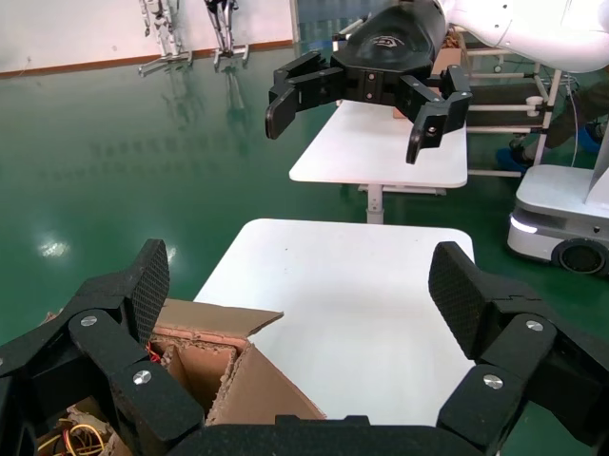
### How much more depth does the spot at <199, 196> have than the spot at <546, 266>, in meters? Tell me briefly.
Depth difference is 0.89 m.

### the depth at the spot at <29, 162>, in meters? Tell me briefly.
The depth is 3.21 m.

### For the log: distance between the spot at <578, 172> and the spot at <29, 162>, in meters? Tell me briefly.
~3.74 m

### Report the depth value at the spot at <439, 170>. In meters, please. Tell me briefly.
1.50 m or so.

